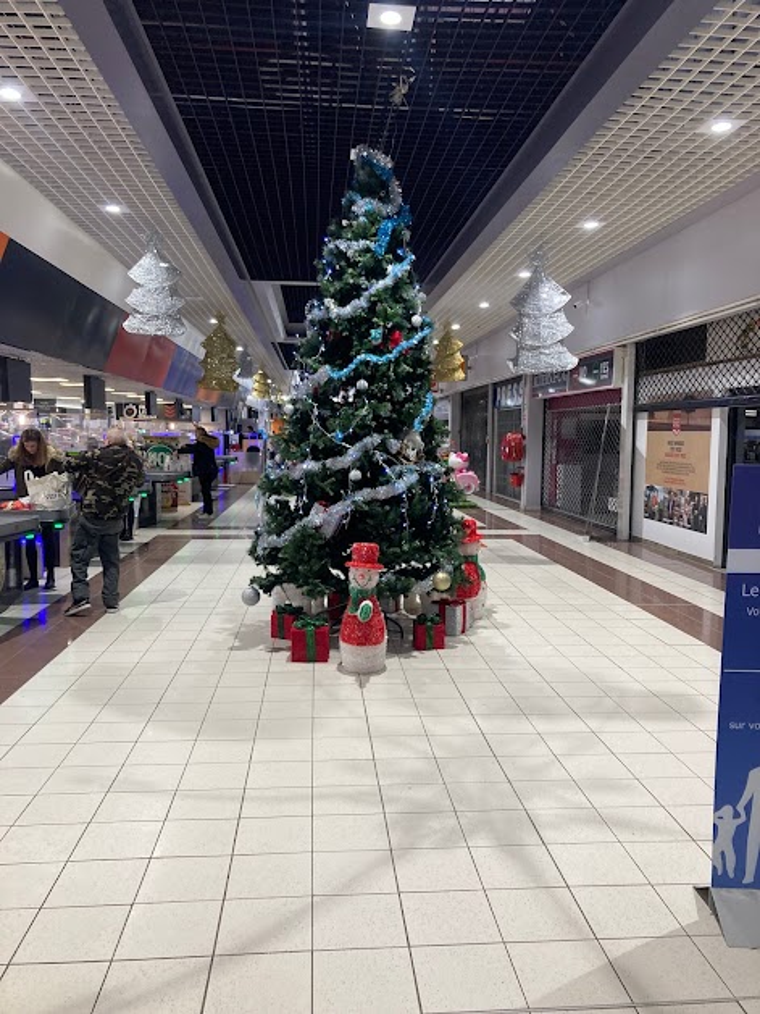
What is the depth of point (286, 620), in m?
5.07
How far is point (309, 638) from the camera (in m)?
4.69
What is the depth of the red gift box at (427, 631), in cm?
500.4
